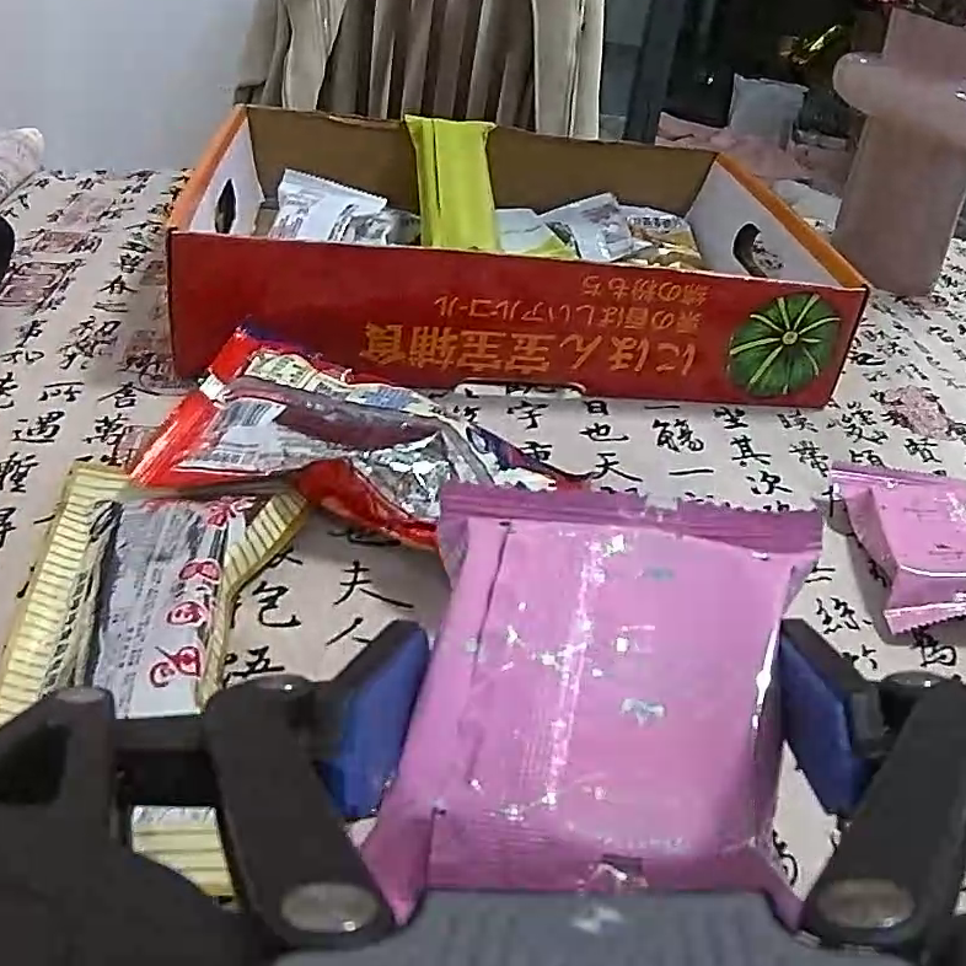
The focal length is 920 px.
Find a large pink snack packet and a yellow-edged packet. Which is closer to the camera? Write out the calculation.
Large pink snack packet: pixel (602, 681), depth ≈ 12.8 cm
Yellow-edged packet: pixel (149, 595), depth ≈ 24.3 cm
Compare the depths: 12.8 < 24.3
Answer: large pink snack packet
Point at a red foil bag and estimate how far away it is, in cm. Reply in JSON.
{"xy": [332, 445], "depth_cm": 30.2}
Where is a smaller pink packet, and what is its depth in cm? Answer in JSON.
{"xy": [942, 564], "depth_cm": 32.8}
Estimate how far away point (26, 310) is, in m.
0.395
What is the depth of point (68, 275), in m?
0.427
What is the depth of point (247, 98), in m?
1.272
